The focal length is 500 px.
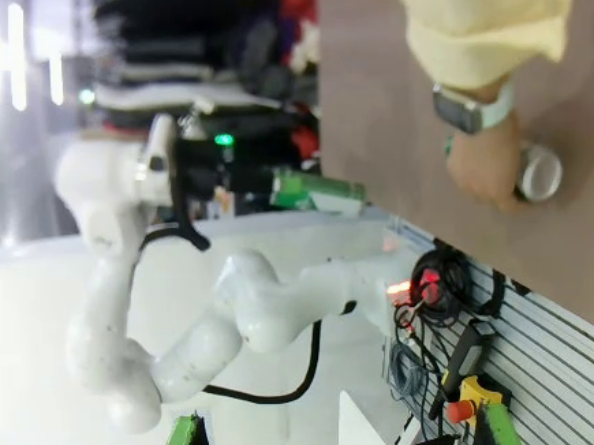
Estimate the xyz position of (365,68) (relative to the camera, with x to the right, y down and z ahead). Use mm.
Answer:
(110, -257, 796)

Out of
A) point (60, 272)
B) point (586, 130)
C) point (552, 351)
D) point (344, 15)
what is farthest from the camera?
point (60, 272)

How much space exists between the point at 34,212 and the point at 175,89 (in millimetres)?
761

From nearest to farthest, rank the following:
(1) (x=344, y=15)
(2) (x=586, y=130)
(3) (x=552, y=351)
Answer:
(2) (x=586, y=130), (3) (x=552, y=351), (1) (x=344, y=15)

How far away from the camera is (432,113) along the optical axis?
642mm

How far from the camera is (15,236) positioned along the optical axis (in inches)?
71.41

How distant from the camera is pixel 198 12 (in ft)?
5.220

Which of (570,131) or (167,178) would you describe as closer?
(570,131)

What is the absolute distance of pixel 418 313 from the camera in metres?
0.812

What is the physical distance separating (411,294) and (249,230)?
0.795 m

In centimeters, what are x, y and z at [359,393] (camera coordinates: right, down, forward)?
(13.8, 38.2, 105.6)

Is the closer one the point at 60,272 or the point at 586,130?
the point at 586,130

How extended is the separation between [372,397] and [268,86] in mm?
1046

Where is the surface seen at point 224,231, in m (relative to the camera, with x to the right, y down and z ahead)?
(-0.224, 0.026, 1.525)

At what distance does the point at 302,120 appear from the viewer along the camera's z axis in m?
1.637

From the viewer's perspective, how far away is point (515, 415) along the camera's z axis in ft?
2.225

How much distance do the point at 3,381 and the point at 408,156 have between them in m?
1.560

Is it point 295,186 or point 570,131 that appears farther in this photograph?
point 295,186

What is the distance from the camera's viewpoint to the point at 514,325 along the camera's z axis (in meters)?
0.686

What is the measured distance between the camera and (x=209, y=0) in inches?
62.09

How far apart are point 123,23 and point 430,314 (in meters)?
1.399

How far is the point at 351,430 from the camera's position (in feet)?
3.498

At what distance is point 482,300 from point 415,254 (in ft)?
0.576
